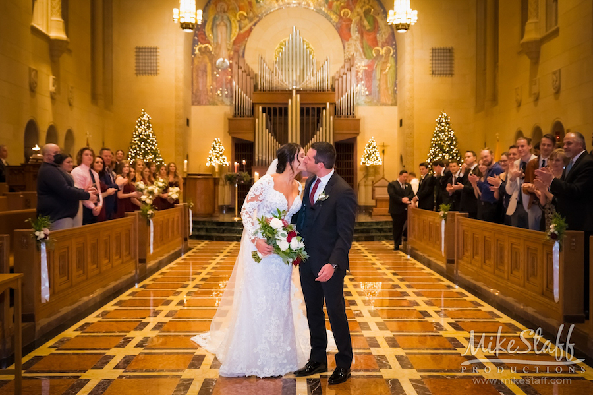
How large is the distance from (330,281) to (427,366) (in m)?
1.20

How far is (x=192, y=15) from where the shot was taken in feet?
37.4

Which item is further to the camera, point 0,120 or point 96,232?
point 0,120

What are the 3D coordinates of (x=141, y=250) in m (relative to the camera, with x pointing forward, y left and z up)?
(8.41, 2.51, -0.85)

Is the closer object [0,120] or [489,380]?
[489,380]

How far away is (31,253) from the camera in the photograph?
493 cm

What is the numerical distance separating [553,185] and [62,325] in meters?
5.06

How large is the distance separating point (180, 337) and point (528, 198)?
4.32 metres

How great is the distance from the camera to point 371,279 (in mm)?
7980

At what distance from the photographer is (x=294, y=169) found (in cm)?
400

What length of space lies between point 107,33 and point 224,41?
4.07 metres

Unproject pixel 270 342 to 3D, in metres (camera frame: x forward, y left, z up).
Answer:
(3.95, 0.20, -1.10)

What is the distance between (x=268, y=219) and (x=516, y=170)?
4.04m

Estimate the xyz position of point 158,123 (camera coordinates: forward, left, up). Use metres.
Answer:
(17.86, 4.74, 2.53)

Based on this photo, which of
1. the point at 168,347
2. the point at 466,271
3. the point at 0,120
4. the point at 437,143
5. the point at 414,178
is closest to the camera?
the point at 168,347

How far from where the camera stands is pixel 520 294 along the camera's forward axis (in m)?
5.80

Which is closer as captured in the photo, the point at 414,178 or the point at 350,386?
the point at 350,386

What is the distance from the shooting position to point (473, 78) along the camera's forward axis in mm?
17719

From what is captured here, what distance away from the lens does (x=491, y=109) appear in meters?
16.1

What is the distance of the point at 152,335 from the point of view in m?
5.07

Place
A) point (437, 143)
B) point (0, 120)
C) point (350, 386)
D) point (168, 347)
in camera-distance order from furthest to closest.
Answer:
1. point (437, 143)
2. point (0, 120)
3. point (168, 347)
4. point (350, 386)

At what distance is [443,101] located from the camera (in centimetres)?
1786

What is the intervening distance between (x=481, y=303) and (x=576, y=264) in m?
1.78
